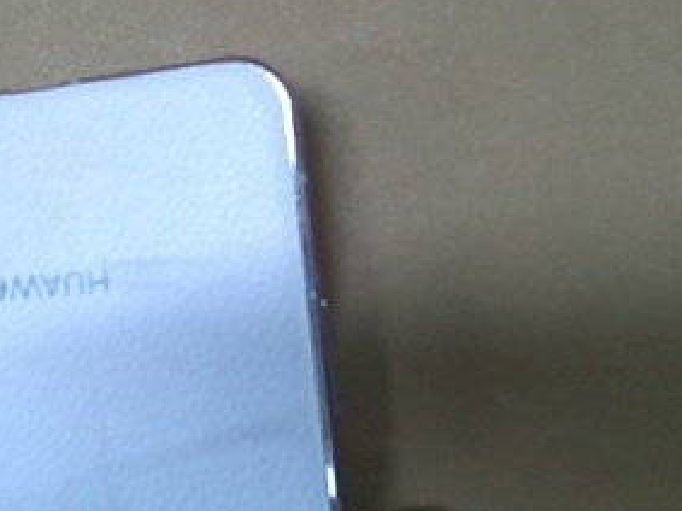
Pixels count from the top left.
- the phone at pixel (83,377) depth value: 13.0 cm
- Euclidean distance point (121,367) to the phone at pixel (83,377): 0.6 cm
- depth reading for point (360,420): 14.6 cm
